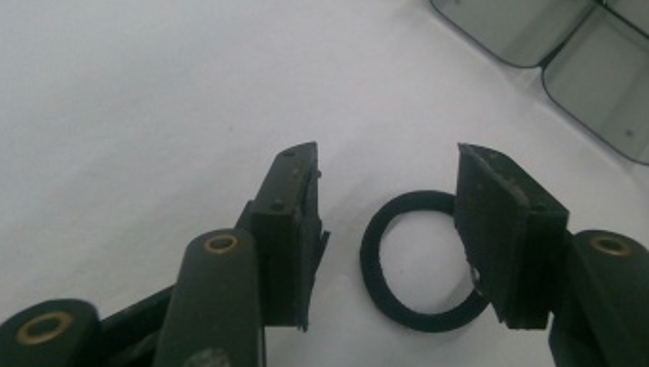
(1) If I drew a straight line from the surface at column 105, row 301 to the surface at column 238, row 82, how long would it be?
Solution: 0.083 m
(2) What is the distance between the camera and the surface at column 640, row 181?
Solution: 0.152 m
(3) The surface at column 497, row 69 is how far from the camera?
Solution: 0.164 m
(4) how far apart the surface at column 640, row 181 and the surface at column 497, row 69
Solution: 0.070 m
(5) What's the z-distance of the surface at column 229, row 46 from the camera?
Solution: 0.156 m
(6) camera to the surface at column 507, row 179 distance pls
Solution: 0.082 m
